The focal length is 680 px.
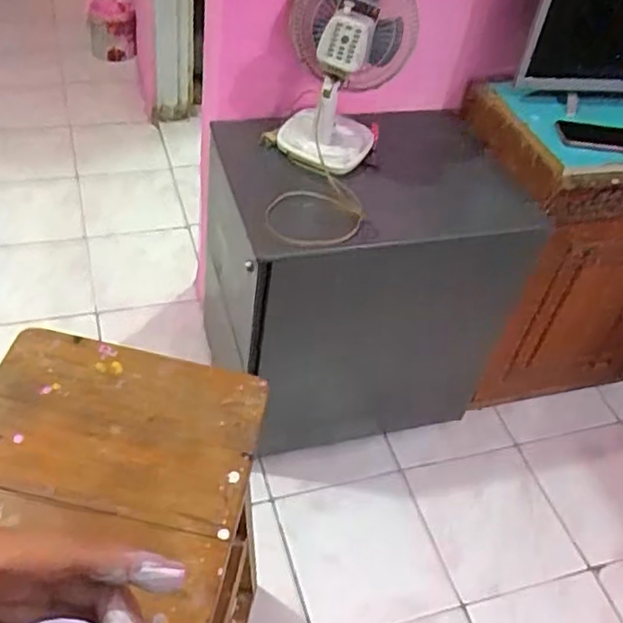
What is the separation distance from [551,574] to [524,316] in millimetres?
514

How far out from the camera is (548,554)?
142.1cm

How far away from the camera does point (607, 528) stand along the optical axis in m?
1.490

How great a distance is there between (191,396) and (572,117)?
3.055 feet

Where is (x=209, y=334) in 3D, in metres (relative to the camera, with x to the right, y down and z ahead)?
(-0.283, 0.062, 1.867)

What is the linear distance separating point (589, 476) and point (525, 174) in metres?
0.735

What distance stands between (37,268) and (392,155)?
101.0cm

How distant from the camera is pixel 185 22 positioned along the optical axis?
2003 millimetres

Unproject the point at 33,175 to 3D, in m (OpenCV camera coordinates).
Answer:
(-0.876, -0.426, 2.078)

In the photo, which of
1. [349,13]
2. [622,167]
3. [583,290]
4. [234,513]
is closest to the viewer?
[234,513]

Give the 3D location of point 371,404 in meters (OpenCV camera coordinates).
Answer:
(0.129, 0.201, 1.492)

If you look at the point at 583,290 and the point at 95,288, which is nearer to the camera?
the point at 583,290

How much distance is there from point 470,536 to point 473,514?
0.051 meters

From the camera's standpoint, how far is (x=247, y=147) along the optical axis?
1.291 metres

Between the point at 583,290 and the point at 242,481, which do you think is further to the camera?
the point at 583,290

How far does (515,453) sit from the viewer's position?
1.561m

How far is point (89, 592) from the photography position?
0.981 feet

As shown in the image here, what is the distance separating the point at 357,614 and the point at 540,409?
72.8 centimetres

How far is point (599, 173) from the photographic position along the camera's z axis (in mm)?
1181

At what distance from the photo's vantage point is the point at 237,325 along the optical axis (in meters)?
1.837

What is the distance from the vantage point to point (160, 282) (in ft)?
6.218

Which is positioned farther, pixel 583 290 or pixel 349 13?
pixel 583 290

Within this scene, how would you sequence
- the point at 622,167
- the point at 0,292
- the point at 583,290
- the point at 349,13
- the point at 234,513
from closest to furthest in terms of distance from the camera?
1. the point at 234,513
2. the point at 349,13
3. the point at 622,167
4. the point at 583,290
5. the point at 0,292
